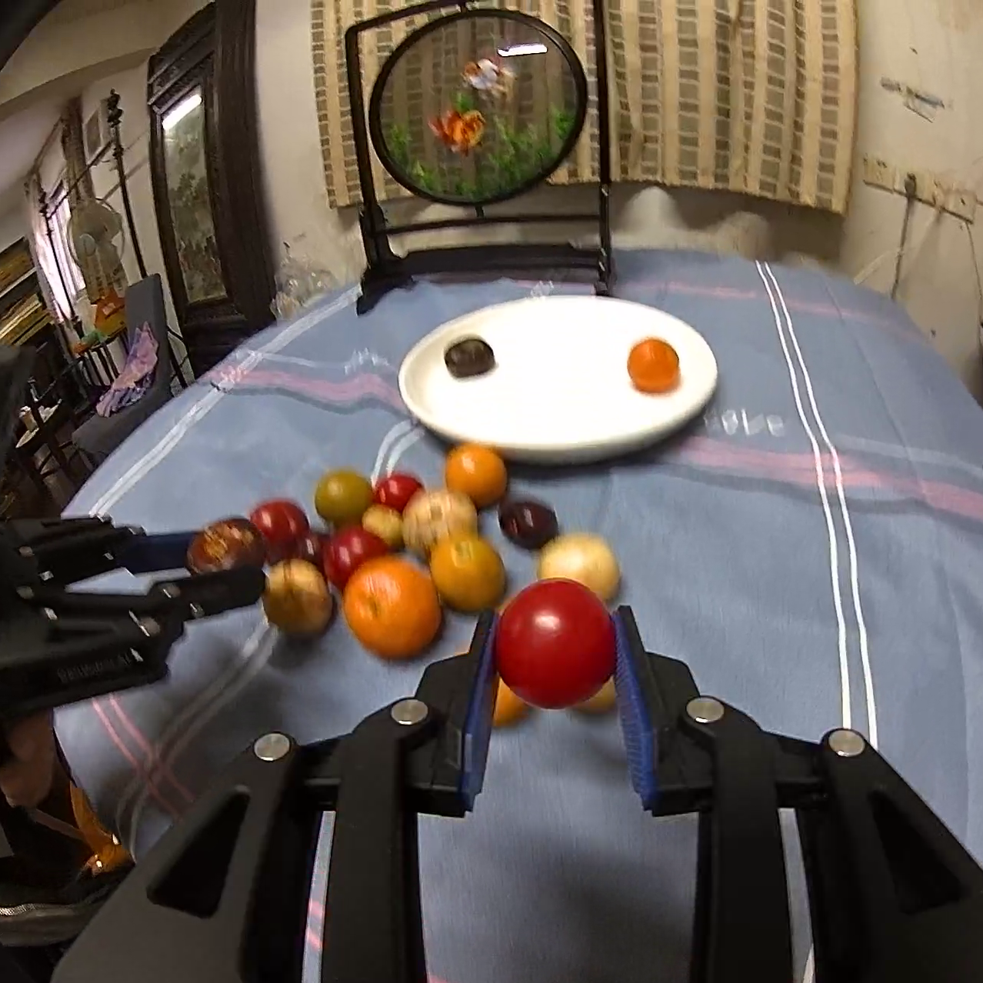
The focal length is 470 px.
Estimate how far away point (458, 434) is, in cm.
29.5
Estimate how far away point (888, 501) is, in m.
0.261
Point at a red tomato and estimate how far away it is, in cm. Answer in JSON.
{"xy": [557, 642], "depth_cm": 10.2}
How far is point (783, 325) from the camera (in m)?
0.457
